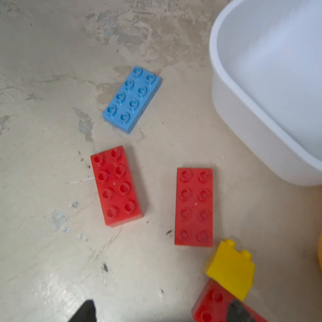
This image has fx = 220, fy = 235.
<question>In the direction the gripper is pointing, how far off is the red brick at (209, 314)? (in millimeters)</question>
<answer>51mm</answer>
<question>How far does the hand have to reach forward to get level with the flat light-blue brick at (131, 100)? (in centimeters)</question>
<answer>17.6cm</answer>
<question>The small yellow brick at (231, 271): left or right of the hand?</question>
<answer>right</answer>
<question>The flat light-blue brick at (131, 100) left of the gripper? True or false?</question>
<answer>true</answer>
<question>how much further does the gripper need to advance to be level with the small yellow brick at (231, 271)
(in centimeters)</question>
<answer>6.1cm</answer>
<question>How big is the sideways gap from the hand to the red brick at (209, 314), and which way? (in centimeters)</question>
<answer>right 3.8cm</answer>
